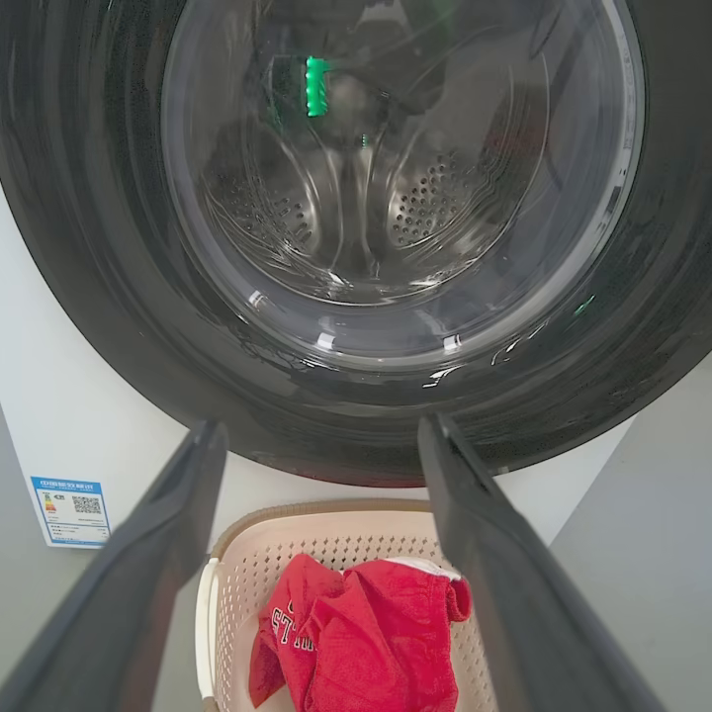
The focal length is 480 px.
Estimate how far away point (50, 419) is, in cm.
40.4
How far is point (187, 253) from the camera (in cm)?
33.3
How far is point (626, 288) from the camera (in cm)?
33.4
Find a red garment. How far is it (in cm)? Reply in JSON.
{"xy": [353, 644], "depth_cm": 37.6}
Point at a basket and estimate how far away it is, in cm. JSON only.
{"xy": [362, 530], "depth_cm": 48.8}
